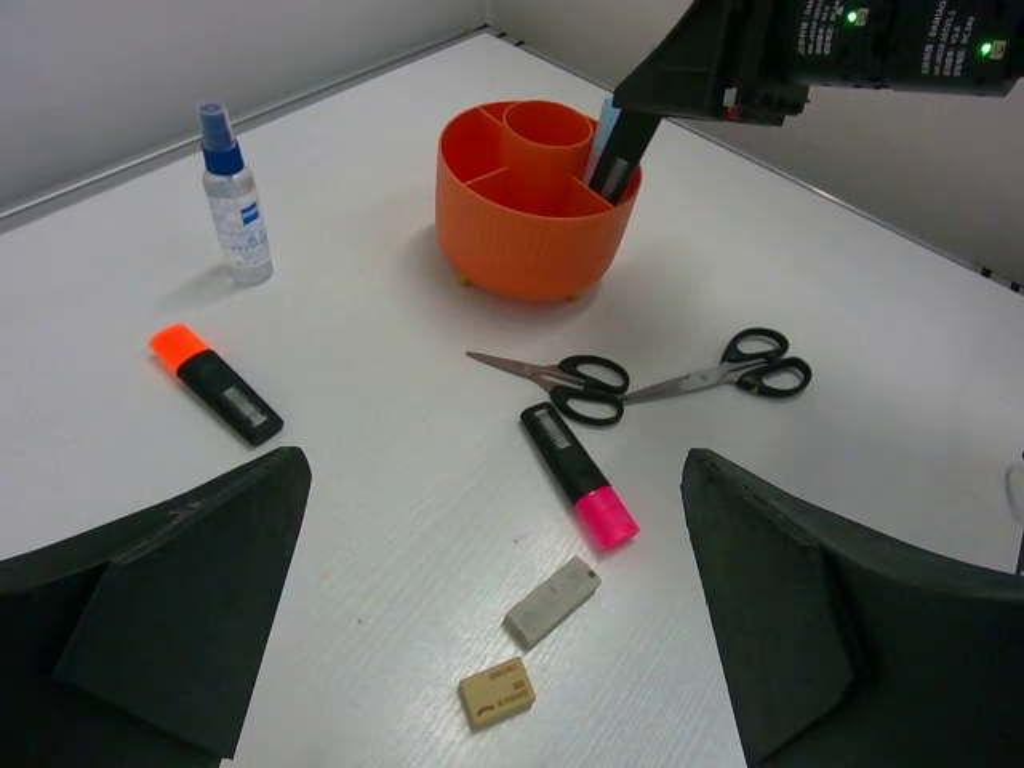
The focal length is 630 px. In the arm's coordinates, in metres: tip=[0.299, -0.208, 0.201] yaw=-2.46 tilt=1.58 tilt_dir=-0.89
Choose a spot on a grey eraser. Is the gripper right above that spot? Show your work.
Grey eraser: pixel (573, 583)
Going straight down, the gripper lands at: (453, 693)
Gap right in the image ≈ 0.062 m
Gap up in the image ≈ 0.056 m
Image right, in the arm's axes = (cos(yaw), sin(yaw)) = (cos(-2.46), sin(-2.46)) = (-0.777, -0.630)
Image up, in the arm's axes = (-sin(yaw), cos(yaw)) = (0.630, -0.777)
Move = gap right × image right + gap up × image up = 0.062 × (-0.777, -0.630) + 0.056 × (0.630, -0.777) = (-0.013, -0.083) m
Goal = tip + move = (0.299, -0.208) + (-0.013, -0.083) = (0.286, -0.291) m
Distance to move = √((-0.013)² + (-0.083)²) = 0.084 m
Lined up (within 0.02 m)? 0.084 ≥ 0.02, so no
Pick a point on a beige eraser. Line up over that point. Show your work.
Beige eraser: pixel (500, 692)
Going straight down, the gripper lands at: (453, 693)
Gap right in the image ≈ 0.022 m
Gap up in the image ≈ -0.001 m
Image right, in the arm's axes = (cos(yaw), sin(yaw)) = (cos(-2.46), sin(-2.46)) = (-0.777, -0.630)
Image up, in the arm's axes = (-sin(yaw), cos(yaw)) = (0.630, -0.777)
Move = gap right × image right + gap up × image up = 0.022 × (-0.777, -0.630) + (-0.001) × (0.630, -0.777) = (-0.018, -0.013) m
Goal = tip + move = (0.299, -0.208) + (-0.018, -0.013) = (0.281, -0.221) m
Distance to move = √((-0.018)² + (-0.013)²) = 0.022 m
Already lined up (within 0.02 m)? 0.022 ≥ 0.02, so no
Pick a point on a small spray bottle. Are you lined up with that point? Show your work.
Small spray bottle: pixel (229, 183)
Going straight down, the gripper lands at: (453, 693)
Gap right in the image ≈ -0.162 m
Gap up in the image ≈ 0.268 m
Image right, in the arm's axes = (cos(yaw), sin(yaw)) = (cos(-2.46), sin(-2.46)) = (-0.777, -0.630)
Image up, in the arm's axes = (-sin(yaw), cos(yaw)) = (0.630, -0.777)
Move = gap right × image right + gap up × image up = -0.162 × (-0.777, -0.630) + 0.268 × (0.630, -0.777) = (0.295, -0.106) m
Goal = tip + move = (0.299, -0.208) + (0.295, -0.106) = (0.594, -0.314) m
Distance to move = √(0.295² + (-0.106)²) = 0.313 m
Lined up (within 0.02 m)? 0.313 ≥ 0.02, so no
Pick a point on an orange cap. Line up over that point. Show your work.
Orange cap: pixel (176, 344)
Going straight down, the gripper lands at: (453, 693)
Gap right in the image ≈ -0.188 m
Gap up in the image ≈ 0.192 m
Image right, in the arm's axes = (cos(yaw), sin(yaw)) = (cos(-2.46), sin(-2.46)) = (-0.777, -0.630)
Image up, in the arm's axes = (-sin(yaw), cos(yaw)) = (0.630, -0.777)
Move = gap right × image right + gap up × image up = -0.188 × (-0.777, -0.630) + 0.192 × (0.630, -0.777) = (0.267, -0.031) m
Goal = tip + move = (0.299, -0.208) + (0.267, -0.031) = (0.566, -0.239) m
Distance to move = √(0.267² + (-0.031)²) = 0.269 m
Already lined up (within 0.02 m)? 0.269 ≥ 0.02, so no
